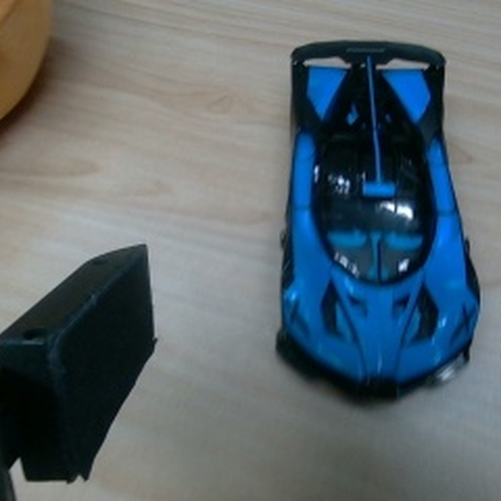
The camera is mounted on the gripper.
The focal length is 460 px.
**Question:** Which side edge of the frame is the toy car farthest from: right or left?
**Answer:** left

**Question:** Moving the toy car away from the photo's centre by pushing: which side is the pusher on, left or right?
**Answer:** left

